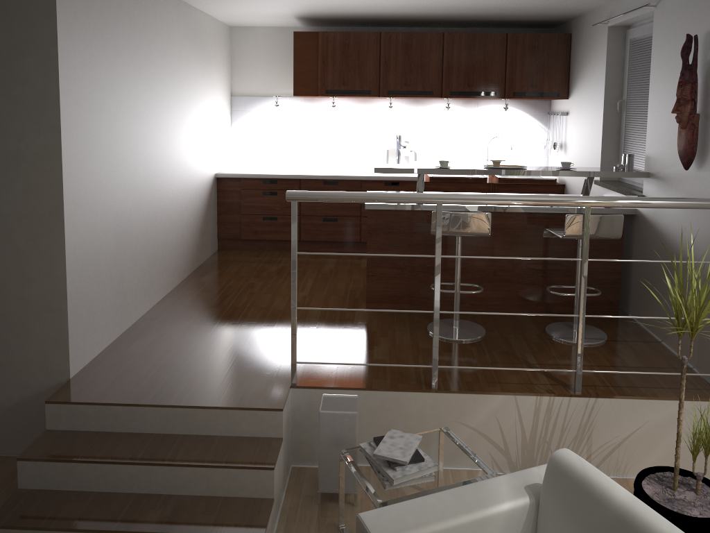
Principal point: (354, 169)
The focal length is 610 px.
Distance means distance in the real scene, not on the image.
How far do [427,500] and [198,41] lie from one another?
4.43 m

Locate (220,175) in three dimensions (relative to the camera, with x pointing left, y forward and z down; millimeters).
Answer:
(1364, 6139, 67)

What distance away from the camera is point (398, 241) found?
4445mm

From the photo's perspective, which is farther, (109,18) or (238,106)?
(238,106)

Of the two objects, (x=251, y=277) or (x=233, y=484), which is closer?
(x=233, y=484)

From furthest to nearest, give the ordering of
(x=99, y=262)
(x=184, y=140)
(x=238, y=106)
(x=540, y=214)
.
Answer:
(x=238, y=106) → (x=184, y=140) → (x=540, y=214) → (x=99, y=262)

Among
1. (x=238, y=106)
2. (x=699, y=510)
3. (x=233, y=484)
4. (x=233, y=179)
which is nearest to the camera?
(x=699, y=510)

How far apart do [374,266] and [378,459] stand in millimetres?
1966

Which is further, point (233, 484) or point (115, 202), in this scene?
point (115, 202)

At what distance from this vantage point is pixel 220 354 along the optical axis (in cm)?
365

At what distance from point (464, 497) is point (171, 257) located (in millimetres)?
3348

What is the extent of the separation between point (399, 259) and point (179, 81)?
7.59 ft

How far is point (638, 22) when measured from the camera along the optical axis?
4.70 metres

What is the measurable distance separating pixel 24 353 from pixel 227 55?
13.0 feet

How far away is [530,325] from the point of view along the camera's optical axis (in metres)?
4.21

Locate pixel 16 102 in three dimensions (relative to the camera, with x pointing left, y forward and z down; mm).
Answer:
(1757, 3156, -347)

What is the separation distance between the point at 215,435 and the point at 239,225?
3.32m

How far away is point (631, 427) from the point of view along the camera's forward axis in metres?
3.20

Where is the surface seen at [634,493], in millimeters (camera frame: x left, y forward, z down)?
(-1208, 2621, 1399)

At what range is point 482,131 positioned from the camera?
21.8 feet

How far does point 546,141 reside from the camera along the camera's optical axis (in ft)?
21.4

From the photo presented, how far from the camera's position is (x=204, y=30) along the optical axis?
5.69m

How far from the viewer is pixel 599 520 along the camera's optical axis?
1908 mm
